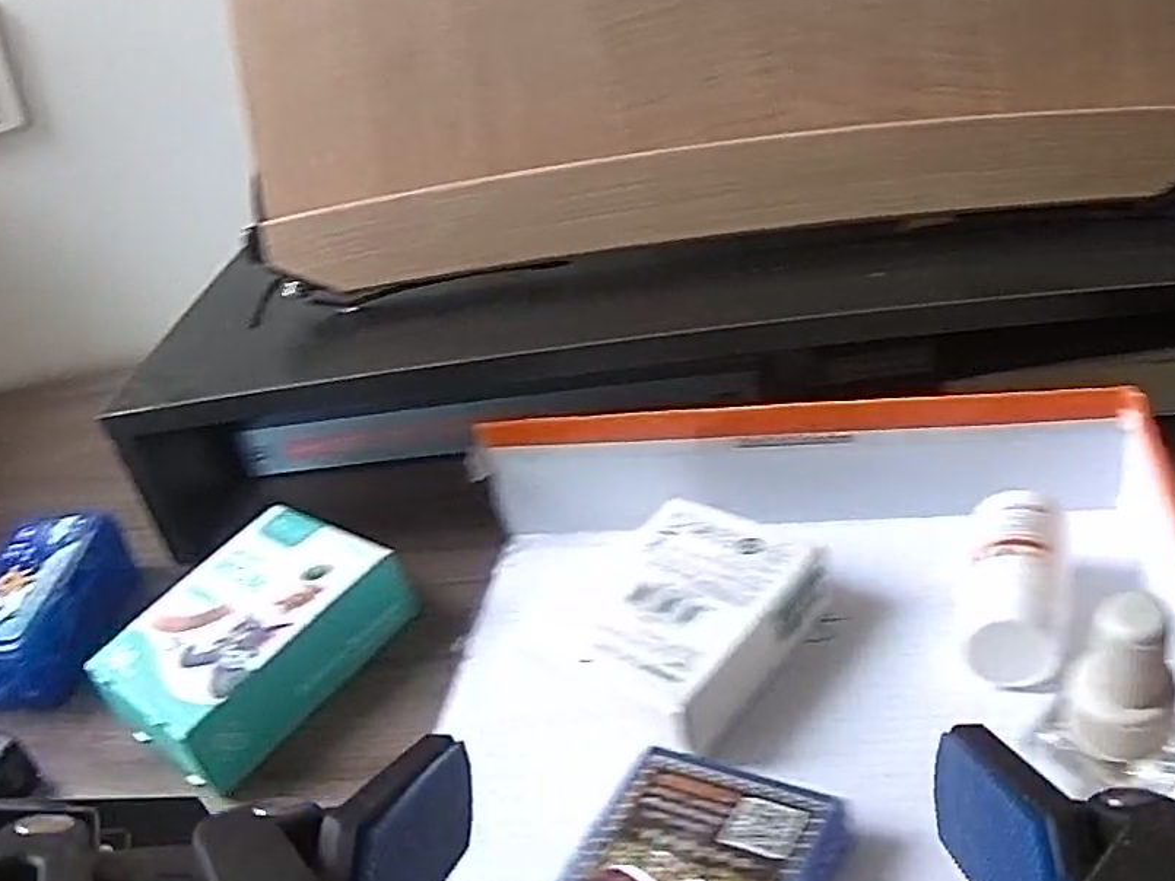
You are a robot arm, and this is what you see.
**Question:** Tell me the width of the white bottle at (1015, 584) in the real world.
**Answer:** 3.1 centimeters

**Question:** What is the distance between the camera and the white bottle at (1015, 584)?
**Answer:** 29.9 centimeters

